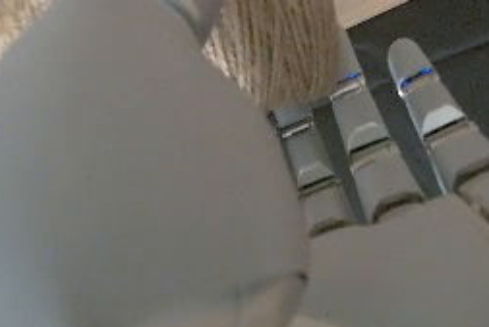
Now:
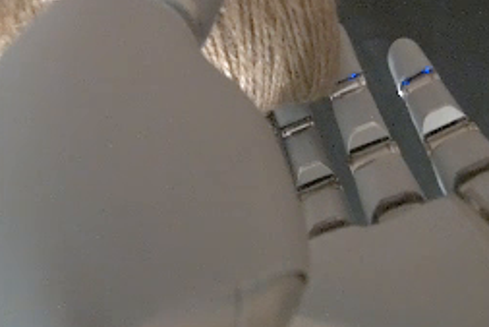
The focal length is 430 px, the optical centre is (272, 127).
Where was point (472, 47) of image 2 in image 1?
out of view
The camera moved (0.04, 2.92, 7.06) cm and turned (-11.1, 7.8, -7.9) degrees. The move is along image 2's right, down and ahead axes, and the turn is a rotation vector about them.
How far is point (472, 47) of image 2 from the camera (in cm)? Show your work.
Same point in image 1: out of view, so can't triangulate
Estimated depth ≈ 41.8 cm
